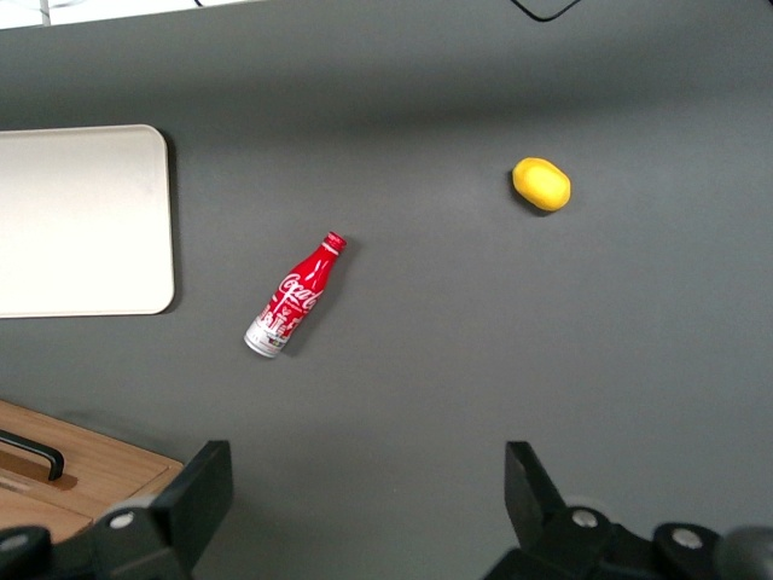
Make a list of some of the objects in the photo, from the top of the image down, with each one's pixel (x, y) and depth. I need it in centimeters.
yellow lemon: [538, 180]; 61.7 cm
white tray: [85, 220]; 67.6 cm
red Coca-Cola bottle: [304, 284]; 62.9 cm
wooden drawer box: [100, 471]; 61.3 cm

